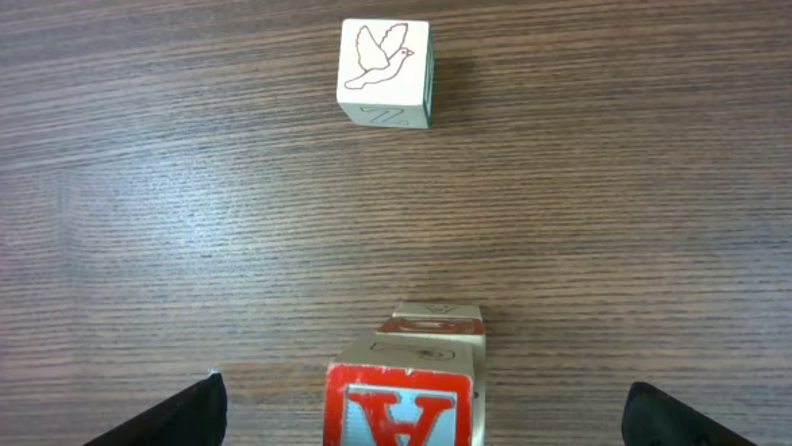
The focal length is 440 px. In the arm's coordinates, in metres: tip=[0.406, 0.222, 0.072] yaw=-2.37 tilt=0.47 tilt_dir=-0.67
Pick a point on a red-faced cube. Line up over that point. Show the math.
Red-faced cube: at (399, 377)
Spot straight below the gripper: (423, 403)
Error right in the picture ≈ -0.004 m
Error up in the picture ≈ 0.008 m
Picture right, in the arm's axes = (cos(yaw), sin(yaw)) = (cos(-2.37), sin(-2.37)) = (-0.717, -0.697)
Picture up, in the arm's axes = (-sin(yaw), cos(yaw)) = (0.697, -0.717)
Move = error right × picture right + error up × picture up = -0.004 × (-0.717, -0.697) + 0.008 × (0.697, -0.717) = (0.008, -0.003) m
Target = tip + move = (0.406, 0.222) + (0.008, -0.003) = (0.414, 0.219) m
Length of the move = √(0.008² + (-0.003)²) = 0.009 m
Already lined up (within 0.02 m)? 0.009 < 0.02, so yes
